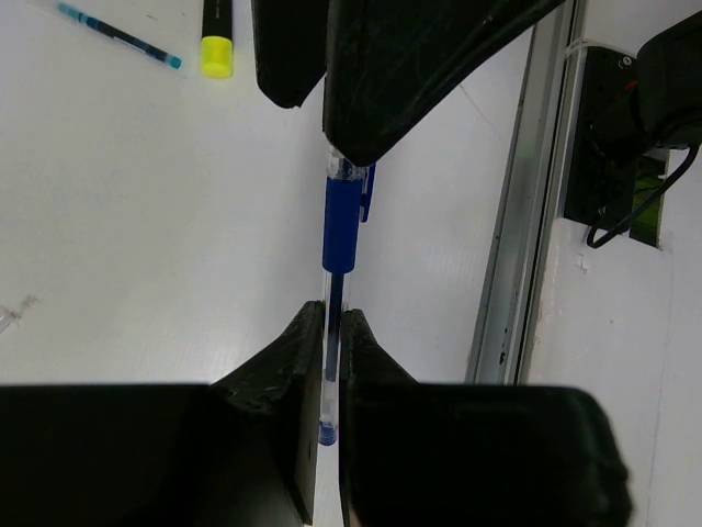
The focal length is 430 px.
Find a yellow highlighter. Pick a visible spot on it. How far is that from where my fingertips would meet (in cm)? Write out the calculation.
Where the fingertips would meet: at (333, 315), depth: about 14.9 cm
Yellow highlighter: at (223, 52), depth: about 38.9 cm
Ahead = object depth - fingertip depth = 38.9 - 14.9 = 24.0 cm
Right of the fingertips: about -11.0 cm
Down from the fingertips: about -21.2 cm
Total distance = sqrt(ahead^2 + right^2 + down^2) = sqrt(24.0^2 + (-11.0)^2 + (-21.2)^2) = 33.9 cm
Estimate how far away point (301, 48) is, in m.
0.119
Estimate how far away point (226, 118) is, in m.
0.396
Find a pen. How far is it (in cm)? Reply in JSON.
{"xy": [99, 26], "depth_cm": 38.7}
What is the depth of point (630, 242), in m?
0.445
